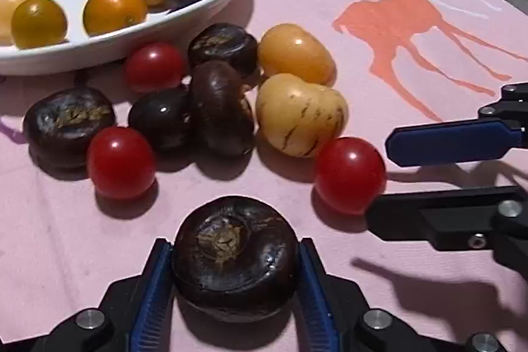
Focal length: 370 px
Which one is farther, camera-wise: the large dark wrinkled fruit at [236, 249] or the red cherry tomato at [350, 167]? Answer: That's the red cherry tomato.
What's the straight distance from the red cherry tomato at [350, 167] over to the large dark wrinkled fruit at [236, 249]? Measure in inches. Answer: approx 2.2 inches
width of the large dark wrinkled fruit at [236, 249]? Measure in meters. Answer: Maybe 0.038 meters.
